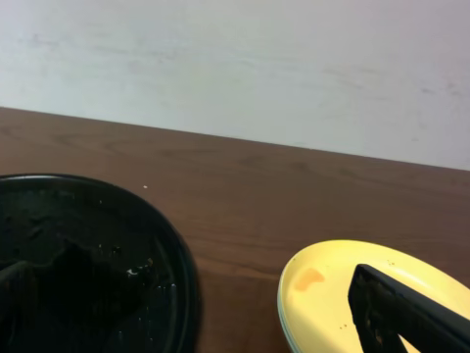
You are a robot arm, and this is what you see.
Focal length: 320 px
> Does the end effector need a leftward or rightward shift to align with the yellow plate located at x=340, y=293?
right
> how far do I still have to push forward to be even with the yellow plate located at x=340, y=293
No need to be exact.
15 centimeters
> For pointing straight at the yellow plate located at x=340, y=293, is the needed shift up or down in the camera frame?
down
